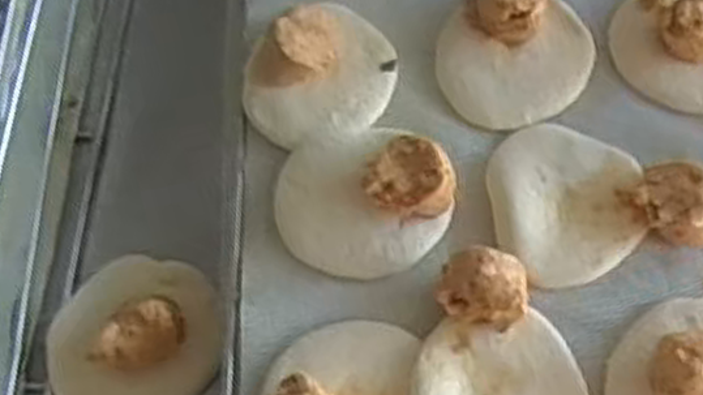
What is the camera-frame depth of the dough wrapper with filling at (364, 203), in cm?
54.2
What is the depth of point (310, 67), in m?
0.552
